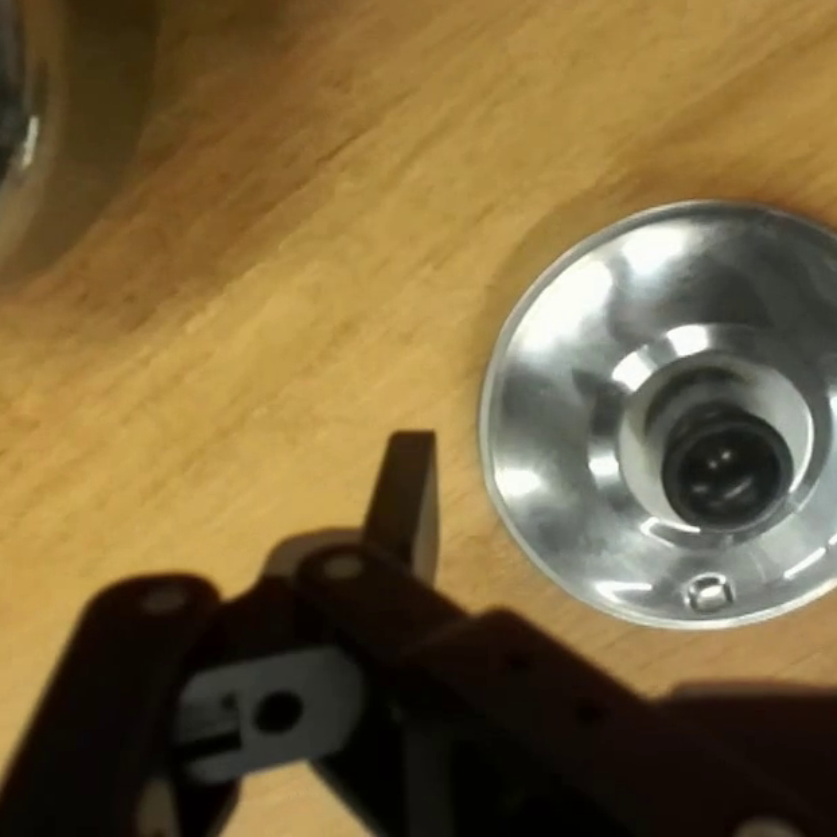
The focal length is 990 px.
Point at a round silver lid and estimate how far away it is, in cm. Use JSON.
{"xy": [711, 384], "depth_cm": 19.5}
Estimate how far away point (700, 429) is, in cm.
18.7
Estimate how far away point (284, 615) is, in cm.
11.1
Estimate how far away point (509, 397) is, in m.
0.21
